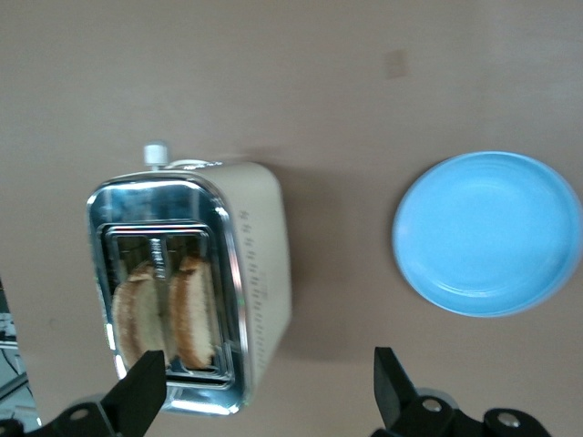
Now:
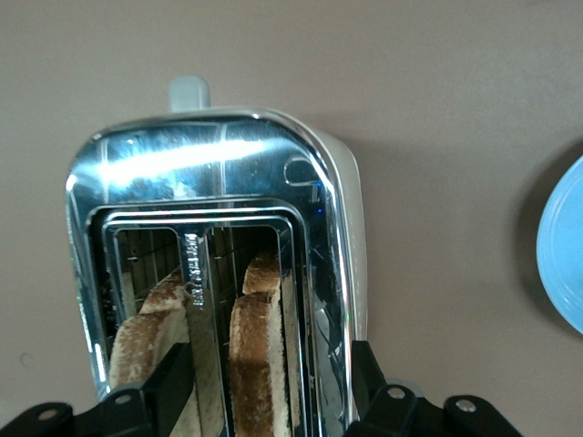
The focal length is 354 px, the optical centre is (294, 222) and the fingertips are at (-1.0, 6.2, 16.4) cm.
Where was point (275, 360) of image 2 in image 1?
[195, 303]
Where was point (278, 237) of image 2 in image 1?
[199, 241]
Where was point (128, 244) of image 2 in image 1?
[123, 243]
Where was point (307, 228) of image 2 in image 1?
[214, 236]
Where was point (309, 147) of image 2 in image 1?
[213, 196]
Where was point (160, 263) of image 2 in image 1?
[143, 253]
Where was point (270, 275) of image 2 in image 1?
[196, 260]
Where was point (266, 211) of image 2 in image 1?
[193, 227]
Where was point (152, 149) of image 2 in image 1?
[133, 194]
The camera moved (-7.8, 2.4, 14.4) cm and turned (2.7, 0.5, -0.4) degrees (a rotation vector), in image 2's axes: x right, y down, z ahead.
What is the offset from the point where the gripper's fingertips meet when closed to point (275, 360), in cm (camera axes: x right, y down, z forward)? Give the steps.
In image 1: (195, 303)
Lens distortion: small
With the camera's turn undone = (195, 303) rotated by (-2.7, -0.5, 0.4) degrees = (190, 320)
Disparity in x = 190 - 275 = -85 px
Pixels from centre = 190 - 294 = -104 px
Depth = (focal length * move right - pixels from centre * move ahead) / disparity = (354 * (-7.8) - (-104) * 14.4) / (-85) = (-2761.2 - (-1497.6)) / (-85) = -1263.6 / (-85) = 14.9 cm
Right of the camera = (x - centre x) * depth / focal length = (275 - 294) * 14.9 / 354 = -0.8 cm
Down from the camera = (y - centre y) * depth / focal length = (360 - 222) * 14.9 / 354 = 5.8 cm
Offset = (right, down, depth) - fingertips = (-0.8, 5.8, 14.9) - (-1.0, 6.2, 16.4) = (0.2, -0.4, -1.5) cm
Would closing now pinch that exact spot? yes
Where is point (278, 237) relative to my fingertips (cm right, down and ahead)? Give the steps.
In image 1: (199, 241)
Lens distortion: small
With the camera's turn undone = (199, 241) rotated by (-2.7, -0.5, 0.4) degrees = (195, 257)
Disparity in x = 195 - 278 = -83 px
Pixels from centre = 195 - 294 = -99 px
Depth = (focal length * move right - pixels from centre * move ahead) / disparity = (354 * (-7.8) - (-99) * 14.4) / (-83) = (-2761.2 - (-1425.6)) / (-83) = -1335.6 / (-83) = 16.1 cm
Right of the camera = (x - centre x) * depth / focal length = (278 - 294) * 16.1 / 354 = -0.7 cm
Down from the camera = (y - centre y) * depth / focal length = (237 - 222) * 16.1 / 354 = 0.7 cm
Offset = (right, down, depth) - fingertips = (-0.7, 0.7, 16.1) - (-1.0, 6.2, 16.4) = (0.3, -5.5, -0.3) cm
Would closing now pinch that exact spot? no
